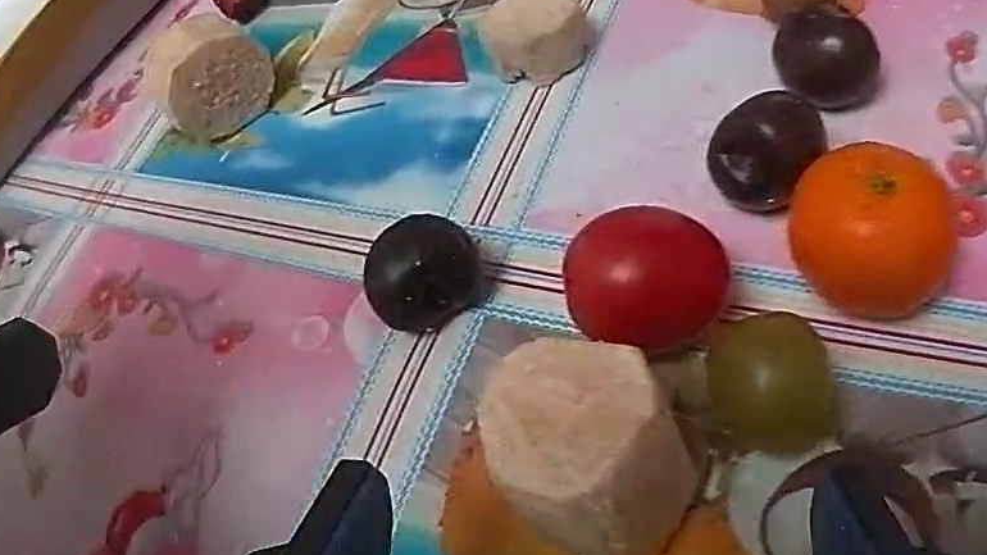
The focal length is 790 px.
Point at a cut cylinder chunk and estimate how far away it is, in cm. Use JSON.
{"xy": [587, 453], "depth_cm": 11.8}
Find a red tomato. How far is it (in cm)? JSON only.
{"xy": [645, 276], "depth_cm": 14.4}
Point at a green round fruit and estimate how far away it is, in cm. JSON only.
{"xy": [773, 376], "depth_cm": 13.4}
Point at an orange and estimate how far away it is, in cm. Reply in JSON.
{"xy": [872, 231], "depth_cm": 14.0}
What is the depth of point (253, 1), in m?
0.262
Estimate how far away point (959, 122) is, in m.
0.181
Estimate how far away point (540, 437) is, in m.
0.122
